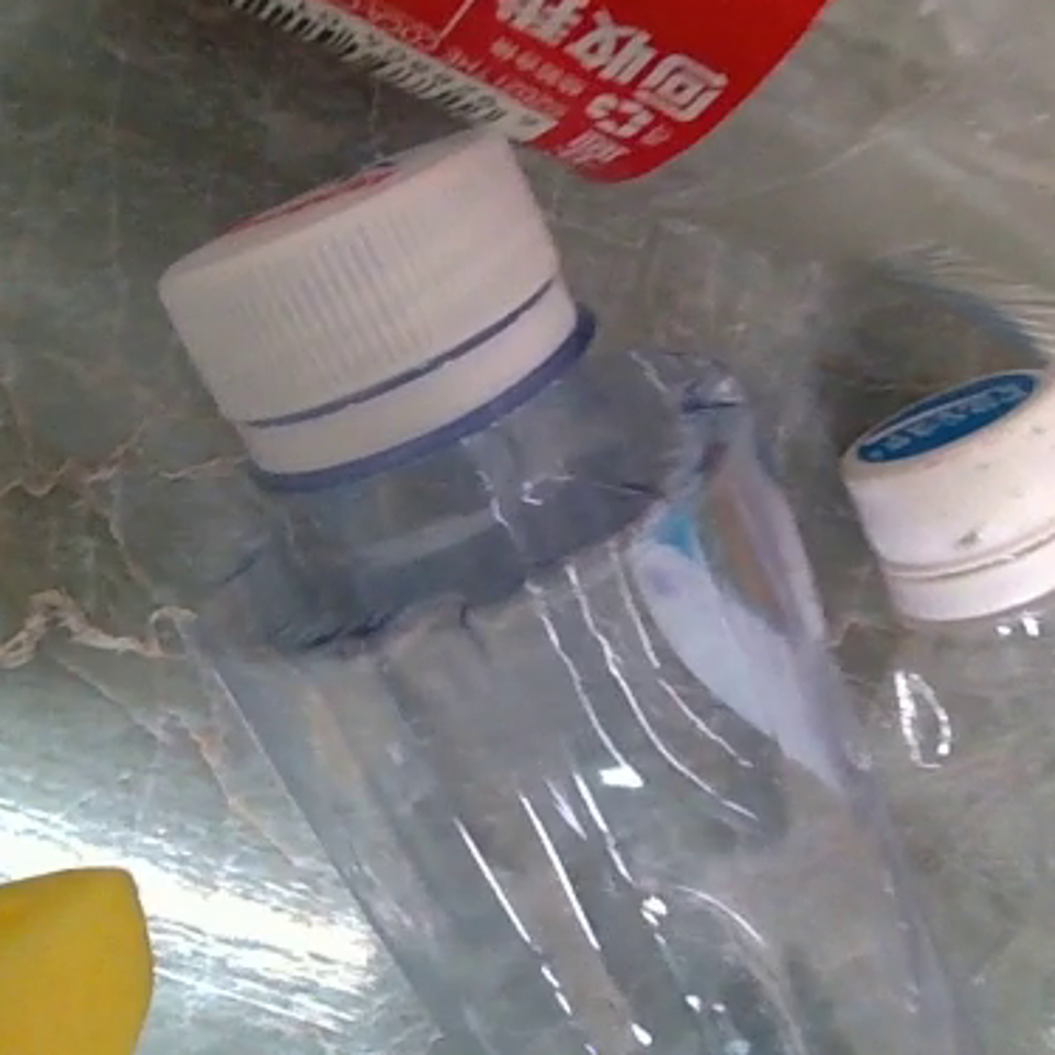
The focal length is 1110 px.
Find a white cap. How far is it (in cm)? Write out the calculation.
Location: (382, 311)
Edge pixels: (209, 390), (550, 240)
Span in pixels = sqrt((550 - 209)^2 + (390 - 240)^2) = 373 px
Actual span: about 3.0 cm
Depth = focal length * actual span / span in pixels = 1110 * 3.0 / 373 = 8.9 cm
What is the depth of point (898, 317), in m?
0.153
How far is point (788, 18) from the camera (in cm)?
7.5
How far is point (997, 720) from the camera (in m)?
0.181
